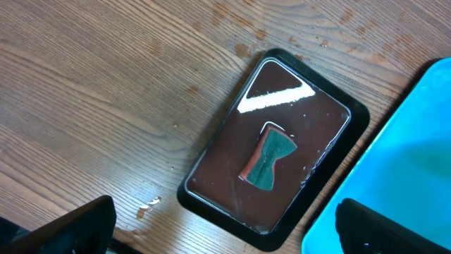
how much do we shift the wrist sideways to center the fingers on the sponge
I need it in cm. Round it. Digits only. Positive means right. -> +8
Question for the scene: gripper goes 40 cm ahead in its facing direction — is the small black tray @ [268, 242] still beyond it? -> nope
How much reach is still needed along the approach axis to get level with the sponge? I need it in cm. Round it. Digits only. -> 25
how to center the jaws on the small black tray? left or right, up or down, how much
I need it in cm. Round it. Digits only. Positive means right and down. -> [+7, +27]
